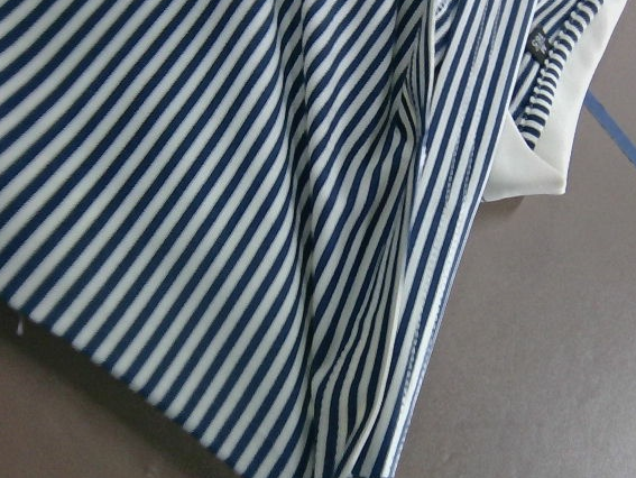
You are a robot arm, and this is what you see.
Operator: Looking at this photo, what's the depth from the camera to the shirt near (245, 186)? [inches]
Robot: About 6.6 in
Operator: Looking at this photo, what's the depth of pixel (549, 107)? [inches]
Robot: About 9.3 in
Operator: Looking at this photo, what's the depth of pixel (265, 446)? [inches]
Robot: About 6.4 in
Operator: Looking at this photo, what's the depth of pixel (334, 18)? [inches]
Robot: About 7.3 in
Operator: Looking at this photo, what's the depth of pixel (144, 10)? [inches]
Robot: About 6.4 in
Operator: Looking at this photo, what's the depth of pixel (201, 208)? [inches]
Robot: About 6.4 in
